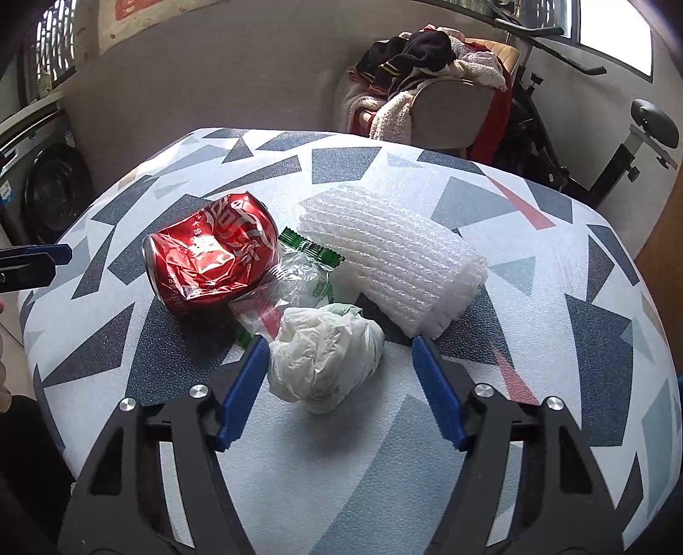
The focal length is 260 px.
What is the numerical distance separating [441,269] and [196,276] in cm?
14.9

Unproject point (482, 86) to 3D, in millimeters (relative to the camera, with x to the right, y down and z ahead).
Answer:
(416, -551, 545)

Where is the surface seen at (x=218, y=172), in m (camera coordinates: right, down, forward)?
(-0.183, -0.151, 0.339)

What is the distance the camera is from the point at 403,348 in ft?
0.511

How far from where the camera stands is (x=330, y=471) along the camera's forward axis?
0.106m

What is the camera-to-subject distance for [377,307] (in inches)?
6.93

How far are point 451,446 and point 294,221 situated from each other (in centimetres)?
22.3

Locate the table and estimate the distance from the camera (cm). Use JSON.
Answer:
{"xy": [556, 341], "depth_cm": 14.8}

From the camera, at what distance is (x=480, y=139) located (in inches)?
27.77

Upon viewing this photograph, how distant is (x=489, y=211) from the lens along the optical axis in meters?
0.264

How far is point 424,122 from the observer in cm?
61.8

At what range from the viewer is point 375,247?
156 millimetres

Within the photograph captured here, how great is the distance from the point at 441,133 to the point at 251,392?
80.6cm

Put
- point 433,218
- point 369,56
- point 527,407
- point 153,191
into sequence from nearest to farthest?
point 527,407
point 433,218
point 153,191
point 369,56

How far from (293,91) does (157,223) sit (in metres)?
0.990

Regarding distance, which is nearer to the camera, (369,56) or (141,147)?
(369,56)

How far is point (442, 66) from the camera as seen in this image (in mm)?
505

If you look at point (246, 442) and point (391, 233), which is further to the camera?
point (391, 233)
